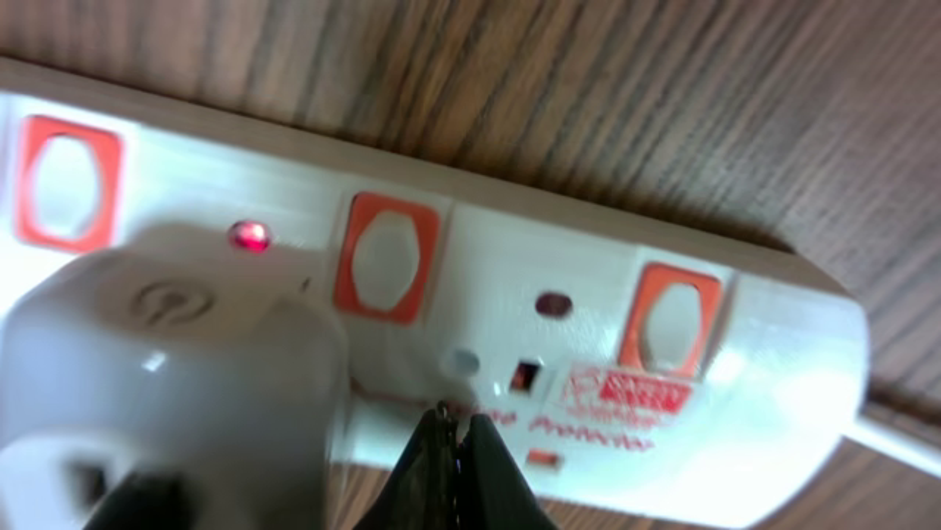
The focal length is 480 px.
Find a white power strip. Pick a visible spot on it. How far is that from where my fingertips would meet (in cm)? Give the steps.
Where the fingertips would meet: pixel (465, 438), depth ≈ 9.5 cm
White power strip: pixel (652, 345), depth ≈ 9.1 cm
Forward = object depth - fingertip depth = 9.1 - 9.5 = -0.4 cm
Right of the fingertips ≈ 3.6 cm
Down from the fingertips ≈ -1.9 cm
Total distance = √(forward² + right² + down²) = √((-0.4)² + 3.6² + (-1.9)²) = 4.1 cm
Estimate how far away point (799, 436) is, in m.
0.10
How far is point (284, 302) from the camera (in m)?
0.07
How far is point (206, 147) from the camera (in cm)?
7.9
